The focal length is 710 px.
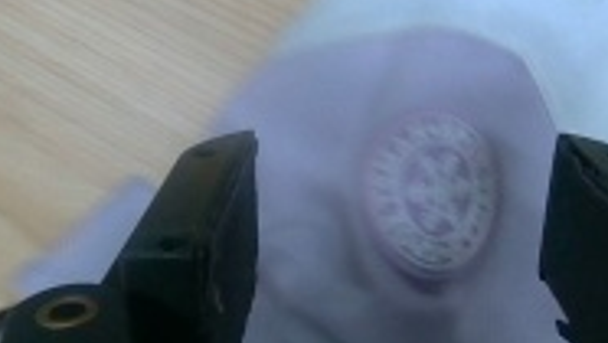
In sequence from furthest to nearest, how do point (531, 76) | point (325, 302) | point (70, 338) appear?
point (531, 76) → point (325, 302) → point (70, 338)

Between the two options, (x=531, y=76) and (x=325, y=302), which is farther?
(x=531, y=76)

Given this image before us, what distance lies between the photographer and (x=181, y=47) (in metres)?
0.183

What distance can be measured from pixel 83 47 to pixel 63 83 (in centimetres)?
1.1

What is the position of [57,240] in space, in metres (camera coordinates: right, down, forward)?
(-0.055, 0.015, 0.161)

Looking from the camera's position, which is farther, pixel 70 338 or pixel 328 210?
pixel 328 210

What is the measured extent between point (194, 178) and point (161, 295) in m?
0.021

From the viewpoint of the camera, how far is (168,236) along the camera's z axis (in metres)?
0.074

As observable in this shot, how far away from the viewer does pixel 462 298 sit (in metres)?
0.135

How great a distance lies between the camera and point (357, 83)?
161 mm

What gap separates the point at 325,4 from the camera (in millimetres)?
175

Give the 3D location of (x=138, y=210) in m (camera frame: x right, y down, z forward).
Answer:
(-0.037, 0.009, 0.162)

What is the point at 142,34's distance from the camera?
0.185 metres

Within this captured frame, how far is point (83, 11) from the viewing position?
0.187 metres

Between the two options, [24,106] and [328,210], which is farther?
[24,106]

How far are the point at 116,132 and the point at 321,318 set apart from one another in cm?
7.2

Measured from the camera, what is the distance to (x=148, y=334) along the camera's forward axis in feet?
0.238

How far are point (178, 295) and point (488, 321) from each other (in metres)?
0.078

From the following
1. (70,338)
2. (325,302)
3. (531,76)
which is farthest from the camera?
(531,76)

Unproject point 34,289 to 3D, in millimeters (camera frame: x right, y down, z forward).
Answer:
(-58, 25, 156)

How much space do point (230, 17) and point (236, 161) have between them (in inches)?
3.98

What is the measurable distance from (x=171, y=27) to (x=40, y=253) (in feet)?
0.215

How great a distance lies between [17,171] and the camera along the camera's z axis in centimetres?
16.8
